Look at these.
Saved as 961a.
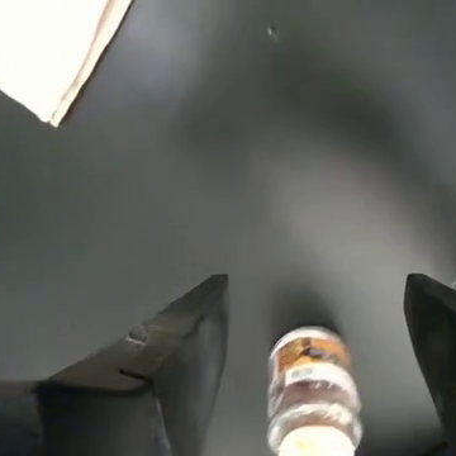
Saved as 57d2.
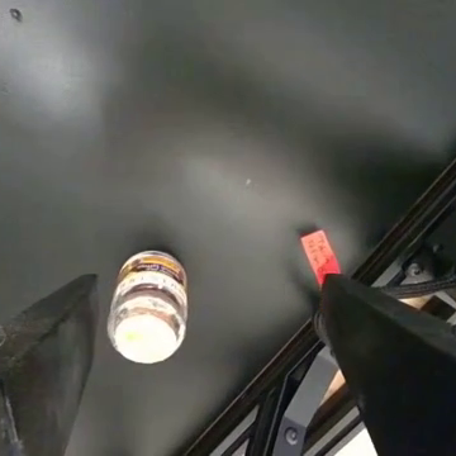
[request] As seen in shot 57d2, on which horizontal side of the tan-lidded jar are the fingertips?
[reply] right
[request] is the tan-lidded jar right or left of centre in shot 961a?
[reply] right
